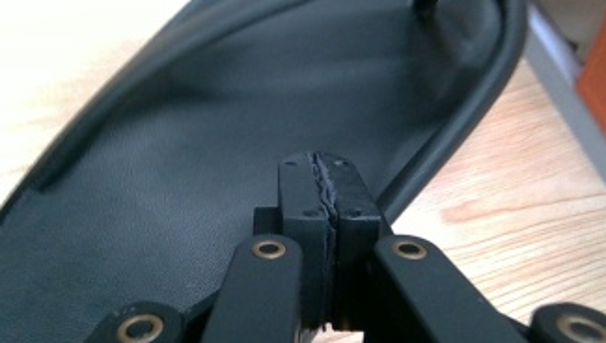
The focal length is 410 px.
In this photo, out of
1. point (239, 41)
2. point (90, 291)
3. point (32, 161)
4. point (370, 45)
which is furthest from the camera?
point (370, 45)

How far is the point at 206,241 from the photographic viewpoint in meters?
0.12

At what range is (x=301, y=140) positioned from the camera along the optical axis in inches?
6.33

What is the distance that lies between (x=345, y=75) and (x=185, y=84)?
0.230 ft

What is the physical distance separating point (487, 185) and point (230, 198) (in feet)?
0.39

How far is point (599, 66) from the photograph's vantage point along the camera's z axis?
19.7 centimetres

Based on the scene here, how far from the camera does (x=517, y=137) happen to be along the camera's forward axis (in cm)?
20.3

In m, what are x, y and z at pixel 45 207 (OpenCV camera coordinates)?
(-0.071, 0.010, 0.105)

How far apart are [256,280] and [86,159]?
0.08 meters

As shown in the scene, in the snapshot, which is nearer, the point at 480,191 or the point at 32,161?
the point at 32,161

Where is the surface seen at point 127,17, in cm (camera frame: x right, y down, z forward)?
(-7.2, -6.3, 16.2)

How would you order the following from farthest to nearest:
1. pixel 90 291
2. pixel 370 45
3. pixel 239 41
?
pixel 370 45 → pixel 239 41 → pixel 90 291

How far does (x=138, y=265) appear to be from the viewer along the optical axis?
11.0 cm

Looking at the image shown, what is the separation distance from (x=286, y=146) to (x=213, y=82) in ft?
0.12

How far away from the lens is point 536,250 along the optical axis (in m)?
0.18

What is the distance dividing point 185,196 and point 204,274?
1.02 inches

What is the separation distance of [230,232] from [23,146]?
0.08m

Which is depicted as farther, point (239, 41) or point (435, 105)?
point (435, 105)

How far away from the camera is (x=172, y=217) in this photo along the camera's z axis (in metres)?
0.12

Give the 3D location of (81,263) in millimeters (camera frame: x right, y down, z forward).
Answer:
(-59, 25, 103)

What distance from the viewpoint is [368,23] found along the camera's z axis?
189 millimetres

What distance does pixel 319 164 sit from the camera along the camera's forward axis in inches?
4.29
